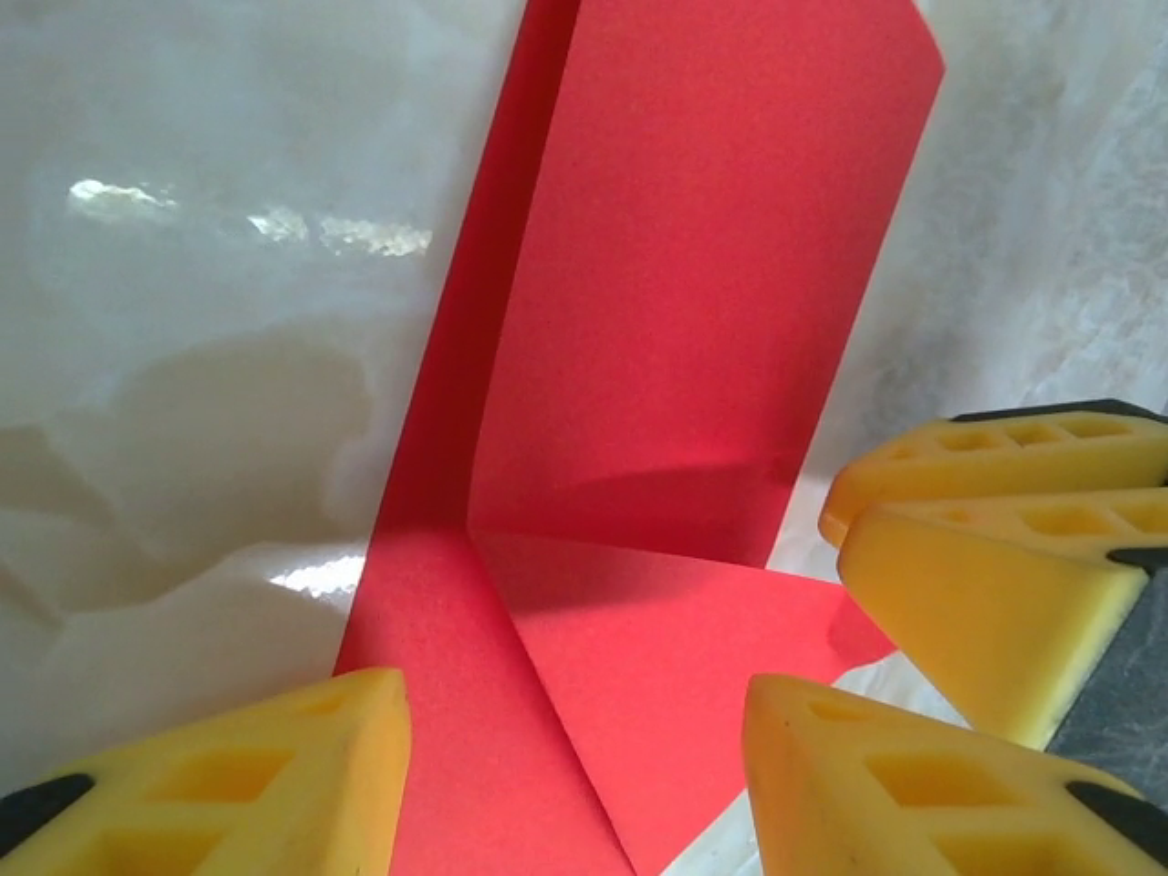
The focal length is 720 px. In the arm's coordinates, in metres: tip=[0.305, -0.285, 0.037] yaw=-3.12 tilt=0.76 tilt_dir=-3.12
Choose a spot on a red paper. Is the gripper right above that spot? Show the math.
Red paper: pixel (694, 311)
Where the gripper would land: (482, 629)
Error right in the picture ≈ 0.044 m
Error up in the picture ≈ 0.040 m
Picture right, in the arm's axes = (cos(yaw), sin(yaw)) = (cos(-3.12), sin(-3.12)) = (-1.000, -0.022)
Picture up, in the arm's axes = (-sin(yaw), cos(yaw)) = (0.022, -1.000)
Move = error right × picture right + error up × picture up = 0.044 × (-1.000, -0.022) + 0.040 × (0.022, -1.000) = (-0.043, -0.041) m
New position = tip + move = (0.305, -0.285) + (-0.043, -0.041) = (0.262, -0.326) m
Distance to move = √((-0.043)² + (-0.041)²) = 0.059 m
Lined up (within 0.02 m)? 0.059 ≥ 0.02, so no
